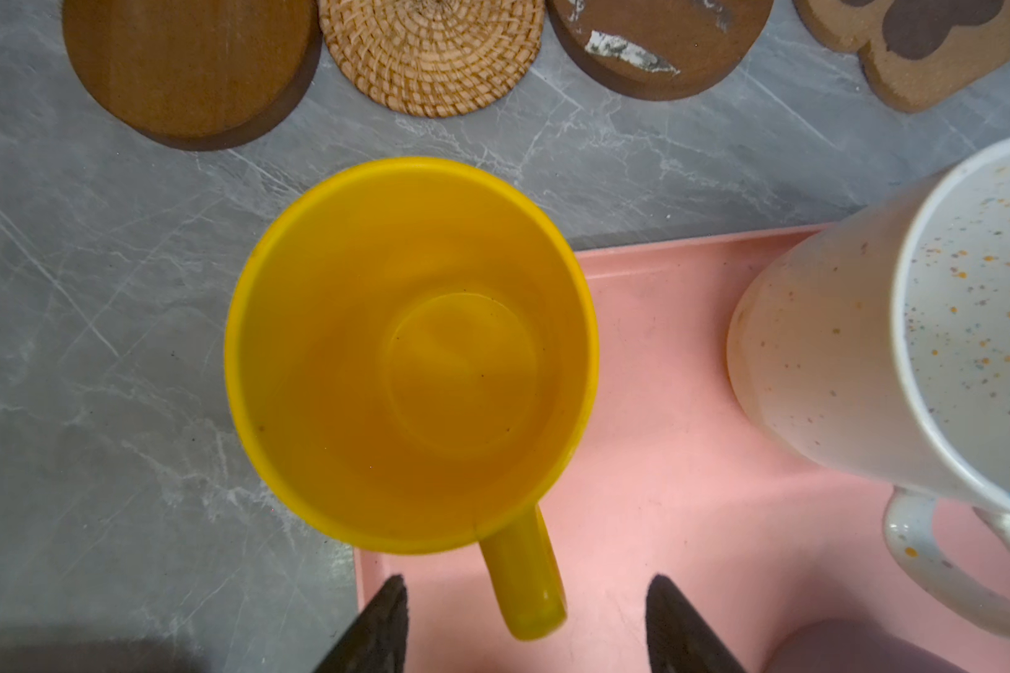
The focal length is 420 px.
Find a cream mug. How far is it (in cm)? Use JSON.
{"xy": [933, 342], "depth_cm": 17.1}
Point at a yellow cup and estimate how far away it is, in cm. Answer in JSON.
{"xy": [413, 326], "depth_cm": 18.1}
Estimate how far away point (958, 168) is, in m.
0.102
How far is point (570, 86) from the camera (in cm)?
20.2
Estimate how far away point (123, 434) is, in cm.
18.6
